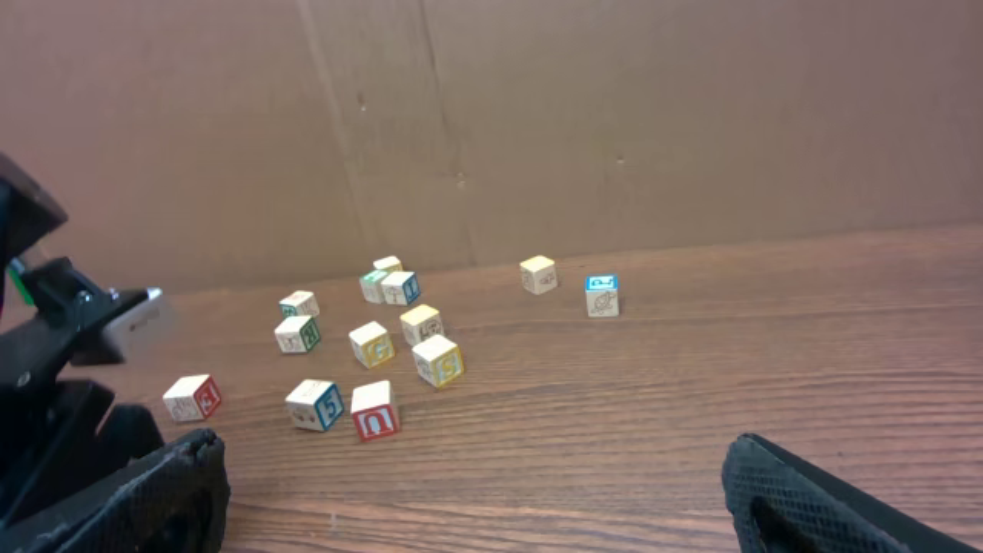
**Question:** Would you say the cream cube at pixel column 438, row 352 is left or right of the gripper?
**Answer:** left

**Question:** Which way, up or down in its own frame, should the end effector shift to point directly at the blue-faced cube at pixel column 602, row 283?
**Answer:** down

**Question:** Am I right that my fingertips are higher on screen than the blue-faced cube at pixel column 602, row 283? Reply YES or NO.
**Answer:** NO

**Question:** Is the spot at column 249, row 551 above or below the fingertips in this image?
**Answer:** below

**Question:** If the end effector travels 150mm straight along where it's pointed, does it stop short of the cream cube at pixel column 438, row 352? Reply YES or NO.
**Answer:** YES

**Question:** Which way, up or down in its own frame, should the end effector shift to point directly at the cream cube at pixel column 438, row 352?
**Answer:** down

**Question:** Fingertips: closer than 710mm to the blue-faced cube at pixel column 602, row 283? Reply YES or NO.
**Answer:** YES

